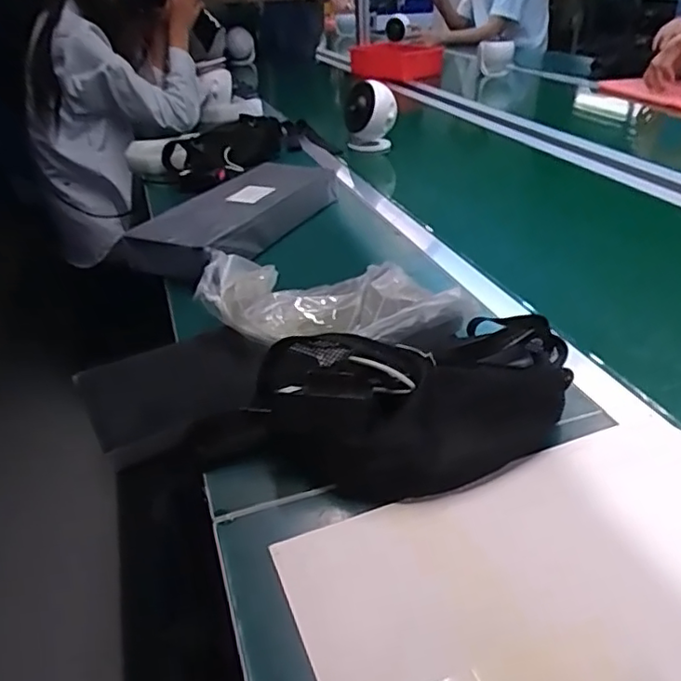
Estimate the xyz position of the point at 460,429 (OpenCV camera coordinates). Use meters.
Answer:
(0.097, 0.072, 0.488)

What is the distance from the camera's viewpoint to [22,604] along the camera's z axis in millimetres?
672

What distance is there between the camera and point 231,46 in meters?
2.404

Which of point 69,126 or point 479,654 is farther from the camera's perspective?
point 69,126

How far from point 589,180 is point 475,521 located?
905mm

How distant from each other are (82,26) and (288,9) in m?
1.409

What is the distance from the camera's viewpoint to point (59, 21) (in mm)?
1381

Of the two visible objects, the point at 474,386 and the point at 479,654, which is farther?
the point at 474,386

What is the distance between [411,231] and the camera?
0.959m

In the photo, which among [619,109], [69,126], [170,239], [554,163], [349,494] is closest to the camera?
[349,494]

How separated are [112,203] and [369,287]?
1050 millimetres

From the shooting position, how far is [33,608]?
67.4 centimetres

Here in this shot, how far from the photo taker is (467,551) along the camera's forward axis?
16.21 inches

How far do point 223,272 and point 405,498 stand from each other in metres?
0.316

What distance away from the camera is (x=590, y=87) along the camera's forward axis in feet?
6.218

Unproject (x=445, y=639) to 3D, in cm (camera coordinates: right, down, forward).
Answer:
(6.3, 18.0, 36.1)

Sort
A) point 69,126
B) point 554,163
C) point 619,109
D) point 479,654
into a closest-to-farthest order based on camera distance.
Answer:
point 479,654
point 554,163
point 69,126
point 619,109

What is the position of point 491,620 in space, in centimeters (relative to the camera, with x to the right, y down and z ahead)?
(9.3, 17.2, 37.0)

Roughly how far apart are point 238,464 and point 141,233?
44.3 centimetres

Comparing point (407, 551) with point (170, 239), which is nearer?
point (407, 551)

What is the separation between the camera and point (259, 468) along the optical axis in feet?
1.614

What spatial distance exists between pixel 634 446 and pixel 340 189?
716mm

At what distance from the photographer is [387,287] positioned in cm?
67.2
